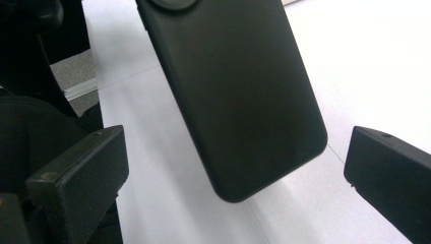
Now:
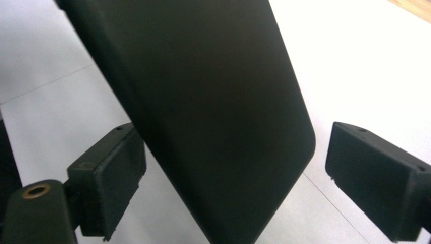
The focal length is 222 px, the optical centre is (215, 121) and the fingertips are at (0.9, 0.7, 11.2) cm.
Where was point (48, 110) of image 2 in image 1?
[129, 98]
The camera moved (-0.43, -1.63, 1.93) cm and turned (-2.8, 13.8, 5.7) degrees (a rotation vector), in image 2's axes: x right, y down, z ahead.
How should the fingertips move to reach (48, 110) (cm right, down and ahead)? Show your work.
Same point in image 1: (129, 98)
Lens distortion: small
Without the rotation = (129, 98) rotated by (2.8, -13.8, -5.7) degrees = (56, 96)
Shift in y = 96 - 110 = -14 px
Pixels from centre = 96 - 121 = -25 px
Depth = (focal length * move down - pixels from centre * move ahead) / shift = (222 * (-1.63) - (-25) * 1.93) / (-14) = (-361.86 - (-48.25)) / (-14) = -313.61 / (-14) = 22.4 cm
Right of the camera: about -17.0 cm
Down from the camera: about -1.2 cm
From the fingertips = (right, down, depth) - fingertips = (-17.0, -1.2, 22.4) - (0.9, 0.7, 11.2) = (-17.9, -1.9, 11.2) cm
If I closed now, would that point be between the fingertips? no
